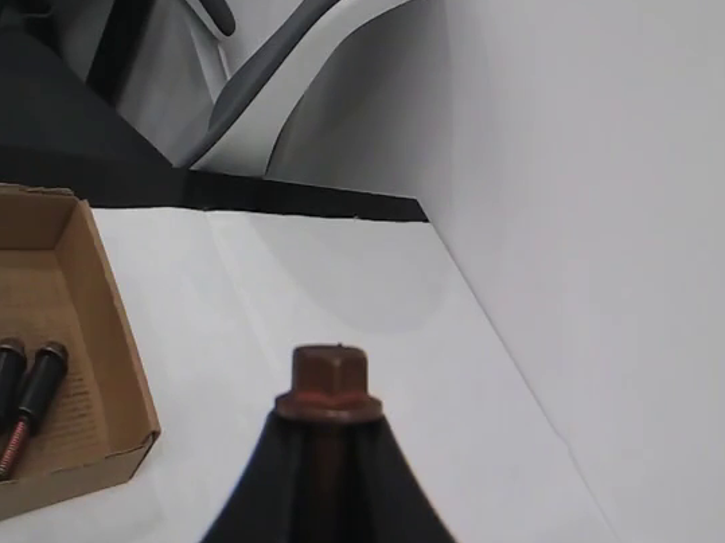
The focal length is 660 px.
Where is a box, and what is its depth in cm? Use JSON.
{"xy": [11, 256], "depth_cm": 38.1}
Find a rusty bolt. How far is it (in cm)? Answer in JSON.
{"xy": [330, 372], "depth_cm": 10.3}
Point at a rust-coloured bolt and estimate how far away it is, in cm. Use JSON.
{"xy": [7, 363], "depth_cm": 32.5}
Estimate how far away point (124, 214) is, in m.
0.458
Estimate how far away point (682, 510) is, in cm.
51.3
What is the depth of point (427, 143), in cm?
66.7
